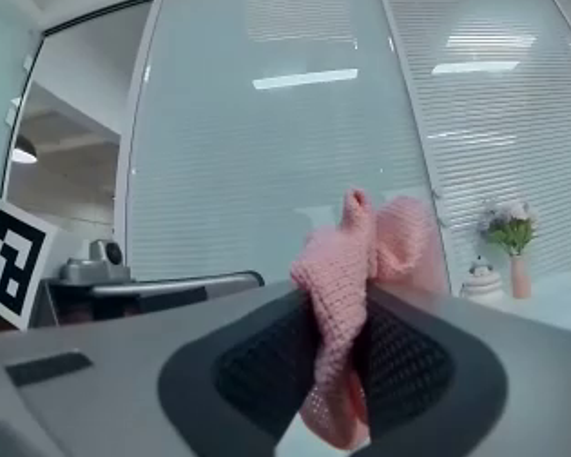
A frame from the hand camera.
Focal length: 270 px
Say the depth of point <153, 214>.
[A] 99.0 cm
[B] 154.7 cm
A
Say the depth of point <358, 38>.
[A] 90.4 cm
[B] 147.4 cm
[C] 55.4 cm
A
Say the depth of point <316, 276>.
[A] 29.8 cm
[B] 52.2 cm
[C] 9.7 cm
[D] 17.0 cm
C
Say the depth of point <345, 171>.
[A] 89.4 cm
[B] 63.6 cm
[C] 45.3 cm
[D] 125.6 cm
A
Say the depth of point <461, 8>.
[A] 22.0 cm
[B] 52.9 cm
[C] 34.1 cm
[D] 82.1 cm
D
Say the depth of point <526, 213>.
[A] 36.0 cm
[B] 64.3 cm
B
